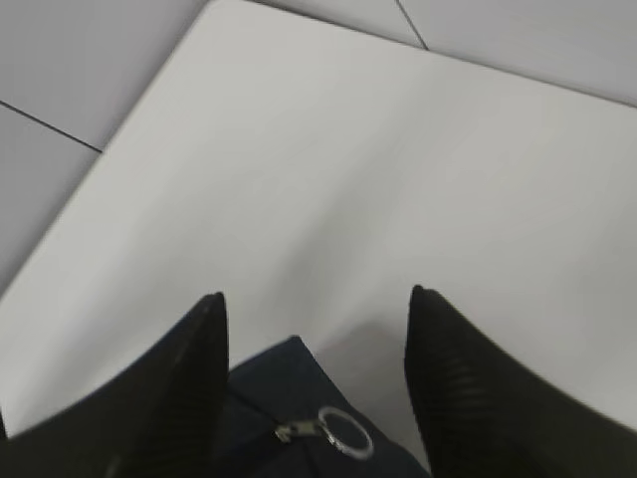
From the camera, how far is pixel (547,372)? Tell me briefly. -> Its depth is about 0.30 meters.
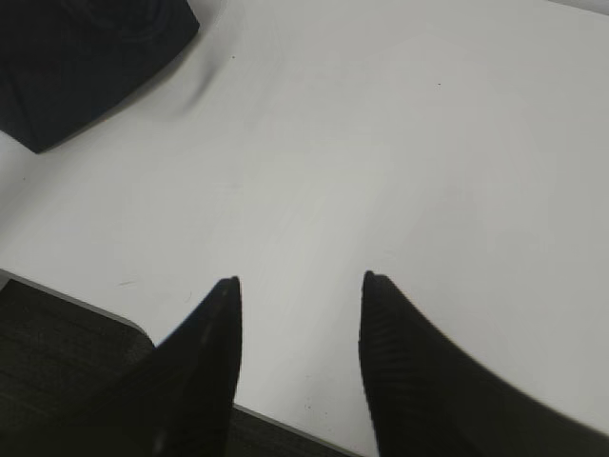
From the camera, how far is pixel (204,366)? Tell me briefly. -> Its depth is about 0.08 meters.
